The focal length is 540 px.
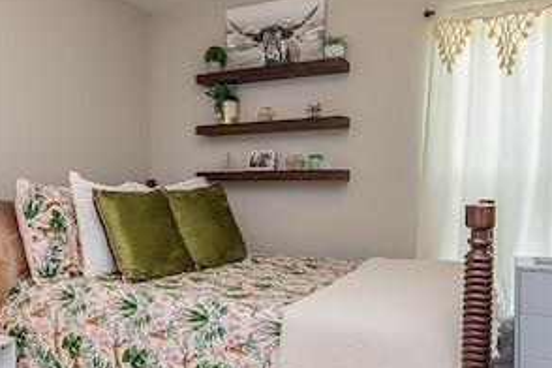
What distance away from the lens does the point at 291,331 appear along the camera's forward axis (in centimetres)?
167

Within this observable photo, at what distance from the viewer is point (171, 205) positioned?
2.67m

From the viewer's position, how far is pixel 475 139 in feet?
10.2

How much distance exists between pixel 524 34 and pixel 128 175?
2.45m

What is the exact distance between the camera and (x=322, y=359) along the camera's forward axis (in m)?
1.61

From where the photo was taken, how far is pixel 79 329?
2010 millimetres

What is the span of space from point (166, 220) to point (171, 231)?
0.06 meters

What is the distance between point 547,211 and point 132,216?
2.09m

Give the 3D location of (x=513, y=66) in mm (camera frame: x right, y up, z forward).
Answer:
(1199, 600, 3039)

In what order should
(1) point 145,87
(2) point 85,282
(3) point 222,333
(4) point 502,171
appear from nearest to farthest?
(3) point 222,333 → (2) point 85,282 → (4) point 502,171 → (1) point 145,87

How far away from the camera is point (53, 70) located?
2.92 metres

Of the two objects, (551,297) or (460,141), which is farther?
(460,141)

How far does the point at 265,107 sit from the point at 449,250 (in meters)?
1.40

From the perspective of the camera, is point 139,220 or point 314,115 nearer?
point 139,220

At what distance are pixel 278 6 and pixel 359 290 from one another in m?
2.10

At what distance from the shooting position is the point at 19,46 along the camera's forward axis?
268cm

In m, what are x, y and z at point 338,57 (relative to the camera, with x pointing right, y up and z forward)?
(0.35, 0.75, 3.33)

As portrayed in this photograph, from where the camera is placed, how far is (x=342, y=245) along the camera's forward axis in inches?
133

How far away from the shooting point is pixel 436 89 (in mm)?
3175

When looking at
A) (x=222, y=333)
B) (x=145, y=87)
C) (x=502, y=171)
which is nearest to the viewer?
(x=222, y=333)

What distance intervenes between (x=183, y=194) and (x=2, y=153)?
3.08ft

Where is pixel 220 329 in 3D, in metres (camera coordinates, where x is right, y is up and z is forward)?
(-0.19, -0.49, 1.79)
